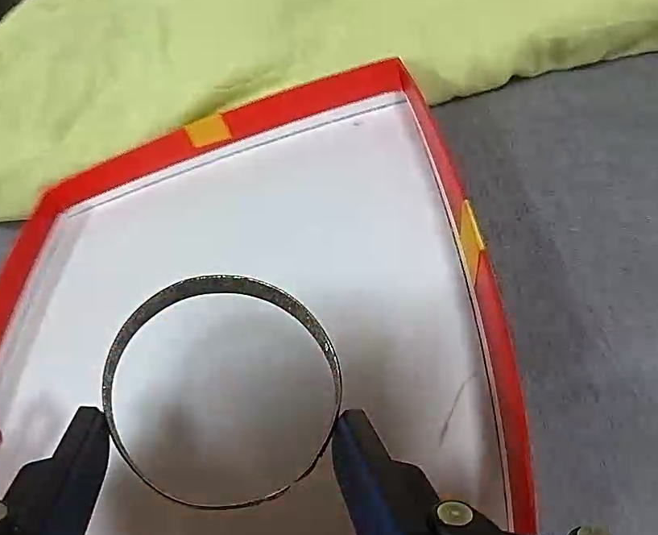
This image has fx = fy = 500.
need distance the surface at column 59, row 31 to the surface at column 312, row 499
46.0 cm
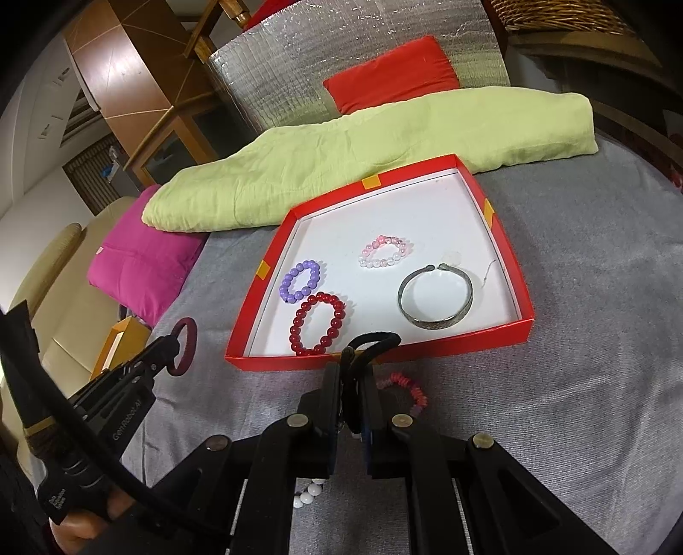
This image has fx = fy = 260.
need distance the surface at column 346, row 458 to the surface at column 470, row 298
14.7 cm
